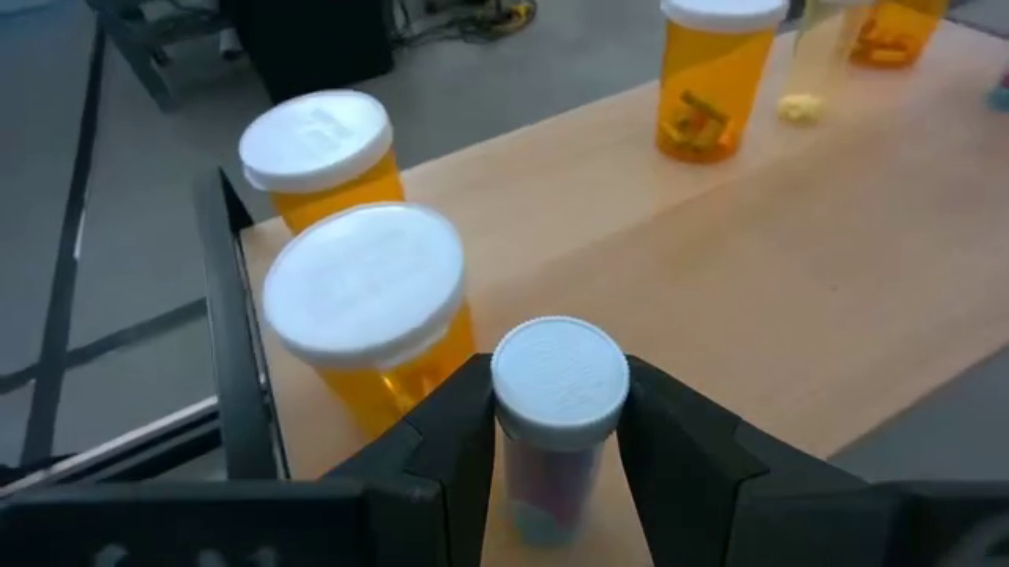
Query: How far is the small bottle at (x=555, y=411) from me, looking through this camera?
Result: About 9 cm
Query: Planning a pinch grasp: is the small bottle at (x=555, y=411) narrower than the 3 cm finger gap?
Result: Yes
